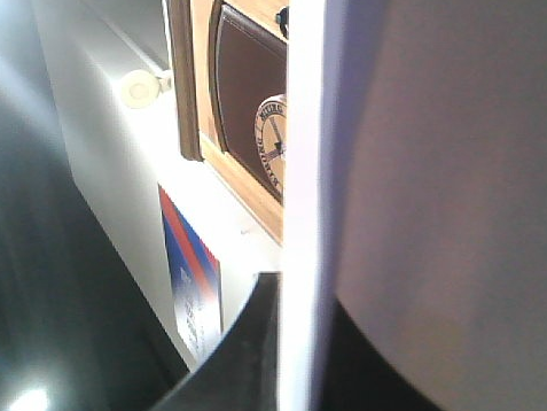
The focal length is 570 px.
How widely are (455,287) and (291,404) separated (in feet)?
0.882

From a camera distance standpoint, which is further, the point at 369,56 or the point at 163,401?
the point at 369,56

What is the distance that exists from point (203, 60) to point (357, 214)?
0.655m

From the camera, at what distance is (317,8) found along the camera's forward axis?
9.7 centimetres

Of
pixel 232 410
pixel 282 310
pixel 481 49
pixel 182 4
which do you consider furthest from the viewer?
pixel 182 4

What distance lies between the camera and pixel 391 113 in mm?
371

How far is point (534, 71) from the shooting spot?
0.343 meters

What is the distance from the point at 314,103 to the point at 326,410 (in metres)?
0.052

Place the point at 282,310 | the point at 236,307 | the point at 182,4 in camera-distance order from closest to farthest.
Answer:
the point at 282,310, the point at 182,4, the point at 236,307

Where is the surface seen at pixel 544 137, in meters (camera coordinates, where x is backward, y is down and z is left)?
(-0.347, -0.042, -0.167)

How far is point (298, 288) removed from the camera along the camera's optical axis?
0.351 feet

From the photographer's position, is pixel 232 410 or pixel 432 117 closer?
pixel 232 410

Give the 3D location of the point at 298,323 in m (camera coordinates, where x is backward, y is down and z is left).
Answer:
(-0.103, 0.021, -0.005)

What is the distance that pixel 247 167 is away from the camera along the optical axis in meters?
0.978

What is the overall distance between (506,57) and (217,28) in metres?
0.630

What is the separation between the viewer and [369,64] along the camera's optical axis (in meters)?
0.376

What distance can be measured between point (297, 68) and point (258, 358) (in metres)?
0.052

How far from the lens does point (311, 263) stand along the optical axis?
115 millimetres

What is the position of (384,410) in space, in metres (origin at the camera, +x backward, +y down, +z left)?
(-0.071, 0.025, -0.013)

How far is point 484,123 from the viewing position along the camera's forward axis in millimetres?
366

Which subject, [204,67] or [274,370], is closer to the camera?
[274,370]

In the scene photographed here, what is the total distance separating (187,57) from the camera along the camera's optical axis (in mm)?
1002

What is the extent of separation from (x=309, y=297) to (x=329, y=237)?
12 millimetres
